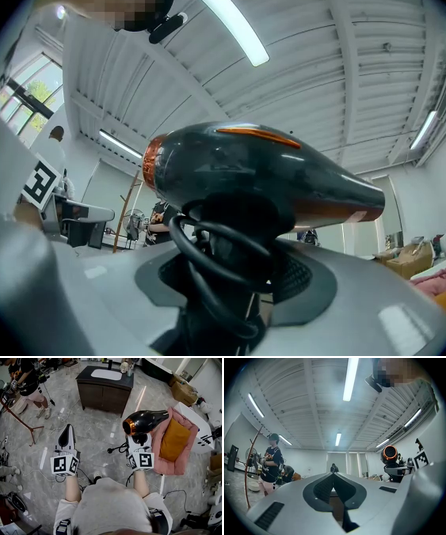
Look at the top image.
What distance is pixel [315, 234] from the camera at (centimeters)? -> Approximately 199.8 centimeters.
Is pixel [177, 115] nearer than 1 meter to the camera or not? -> no
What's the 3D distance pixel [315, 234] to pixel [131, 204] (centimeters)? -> Around 568.2 centimeters.
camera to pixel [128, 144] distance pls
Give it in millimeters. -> Close to 2755 millimeters.
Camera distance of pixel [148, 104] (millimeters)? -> Roughly 1690 millimeters from the viewpoint.
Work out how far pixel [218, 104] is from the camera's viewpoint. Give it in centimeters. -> Around 164.2 centimeters.
